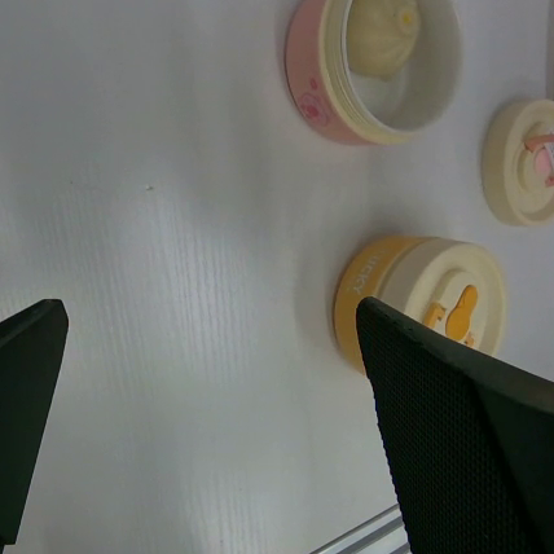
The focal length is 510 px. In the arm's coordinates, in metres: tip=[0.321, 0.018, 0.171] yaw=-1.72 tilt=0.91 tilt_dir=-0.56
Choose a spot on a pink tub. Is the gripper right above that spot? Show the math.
Pink tub: pixel (325, 78)
Spot straight below the gripper: (85, 267)
Offset right in the image ≈ 0.137 m
Offset up in the image ≈ 0.111 m
Image right, in the arm's axes = (cos(yaw), sin(yaw)) = (cos(-1.72), sin(-1.72)) = (-0.149, -0.989)
Image up, in the arm's axes = (-sin(yaw), cos(yaw)) = (0.989, -0.149)
Move = offset right × image right + offset up × image up = 0.137 × (-0.149, -0.989) + 0.111 × (0.989, -0.149) = (0.089, -0.152) m
Goal = tip + move = (0.321, 0.018) + (0.089, -0.152) = (0.410, -0.134) m
Distance to move = √(0.089² + (-0.152)²) = 0.176 m
Lined up (within 0.02 m)? 0.176 ≥ 0.02, so no
